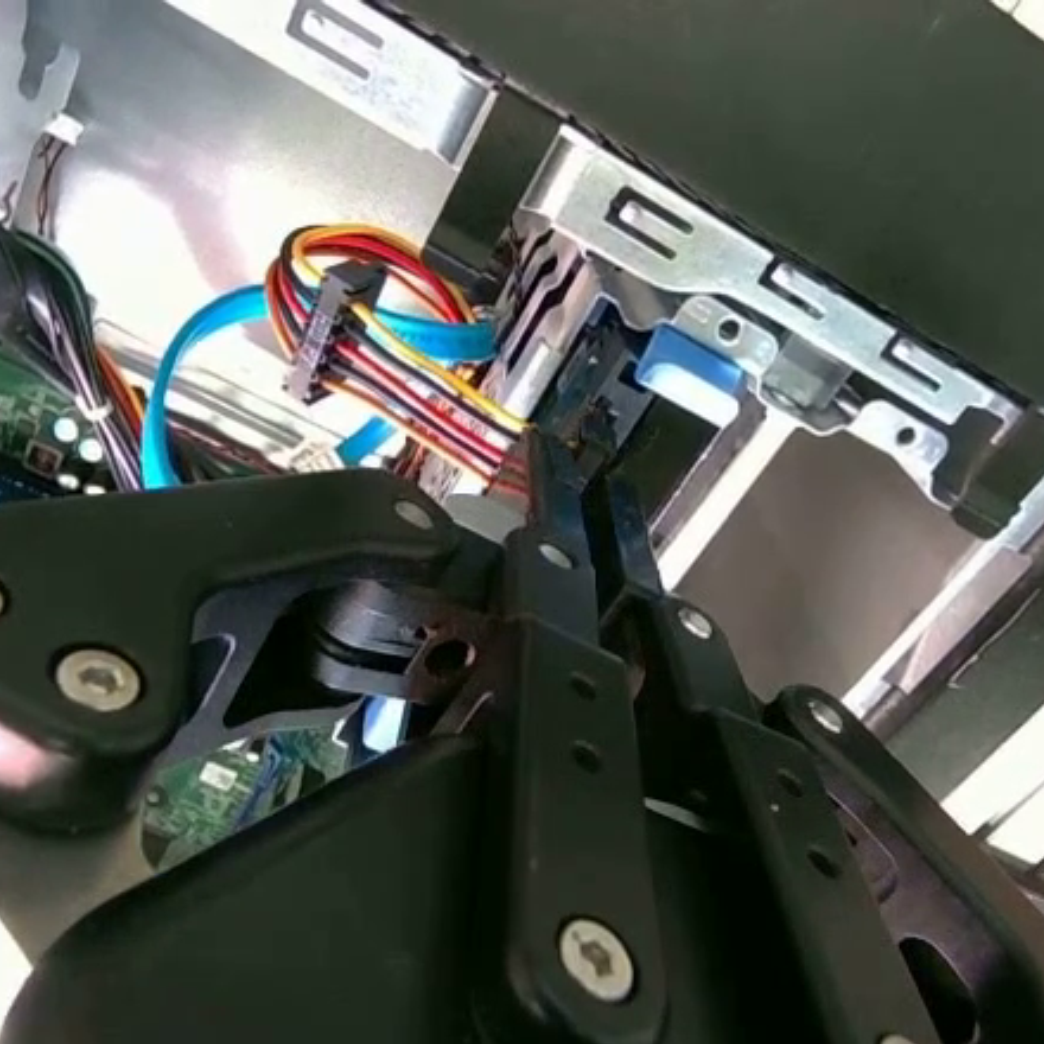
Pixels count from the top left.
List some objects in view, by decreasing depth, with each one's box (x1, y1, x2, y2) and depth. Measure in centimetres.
- green circuit board: [145, 747, 263, 868]; 39.2 cm
- black cable connector: [287, 261, 387, 403]; 15.3 cm
- blue plastic latch: [638, 325, 743, 427]; 14.6 cm

